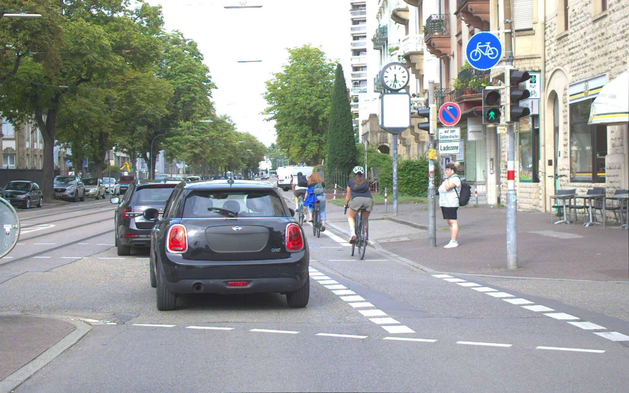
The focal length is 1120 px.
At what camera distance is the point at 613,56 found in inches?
1087

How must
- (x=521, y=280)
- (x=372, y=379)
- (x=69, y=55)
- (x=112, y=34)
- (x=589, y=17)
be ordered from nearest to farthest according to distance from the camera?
(x=372, y=379), (x=521, y=280), (x=589, y=17), (x=69, y=55), (x=112, y=34)

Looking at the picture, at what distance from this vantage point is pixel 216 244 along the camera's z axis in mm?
11764

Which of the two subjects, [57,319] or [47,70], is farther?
[47,70]

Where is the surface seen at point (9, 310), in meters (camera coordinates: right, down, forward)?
(-3.35, 1.29, 12.38)

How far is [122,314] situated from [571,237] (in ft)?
42.6

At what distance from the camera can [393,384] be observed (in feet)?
26.5

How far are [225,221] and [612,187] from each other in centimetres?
1836

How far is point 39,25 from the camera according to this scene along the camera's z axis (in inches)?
1999

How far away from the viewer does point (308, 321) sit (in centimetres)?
1167

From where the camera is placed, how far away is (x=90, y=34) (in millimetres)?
60376

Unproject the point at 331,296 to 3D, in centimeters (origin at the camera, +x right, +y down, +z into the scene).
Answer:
(24, 128, 1400)

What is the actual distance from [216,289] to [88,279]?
500 centimetres

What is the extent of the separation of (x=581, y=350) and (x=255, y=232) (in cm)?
369

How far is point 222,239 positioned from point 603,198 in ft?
54.7

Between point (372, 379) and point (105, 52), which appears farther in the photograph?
point (105, 52)

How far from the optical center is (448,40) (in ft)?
176

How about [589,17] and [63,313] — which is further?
[589,17]

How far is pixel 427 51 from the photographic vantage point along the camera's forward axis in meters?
61.9

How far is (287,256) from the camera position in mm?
11886

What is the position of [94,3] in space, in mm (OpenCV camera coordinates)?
(-12242, -10554, 63203)

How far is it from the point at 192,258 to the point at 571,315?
13.3ft

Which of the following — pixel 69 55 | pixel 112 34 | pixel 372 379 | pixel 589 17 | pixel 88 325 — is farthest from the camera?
pixel 112 34
